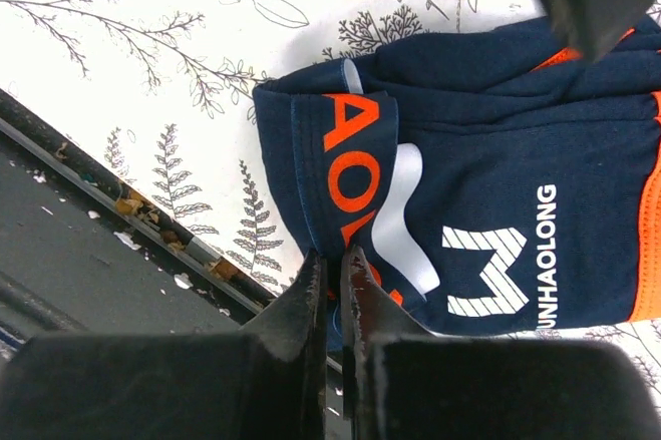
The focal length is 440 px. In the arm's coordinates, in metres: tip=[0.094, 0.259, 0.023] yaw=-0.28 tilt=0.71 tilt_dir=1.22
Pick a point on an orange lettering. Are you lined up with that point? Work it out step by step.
Orange lettering: at (371, 182)
Going straight down, the gripper lands at: (333, 242)
Gap right in the picture ≈ 0.011 m
Gap up in the picture ≈ 0.027 m
Picture right, in the arm's axes = (cos(yaw), sin(yaw)) = (cos(-0.28), sin(-0.28)) = (0.961, -0.276)
Picture up, in the arm's axes = (-sin(yaw), cos(yaw)) = (0.276, 0.961)
Move = gap right * picture right + gap up * picture up = 0.011 * (0.961, -0.276) + 0.027 * (0.276, 0.961) = (0.018, 0.023) m
New position = tip + move = (0.094, 0.259) + (0.018, 0.023) = (0.112, 0.282) m
Distance to move = sqrt(0.018^2 + 0.023^2) = 0.029 m
Lined up (within 0.02 m)? 0.029 >= 0.02, so no
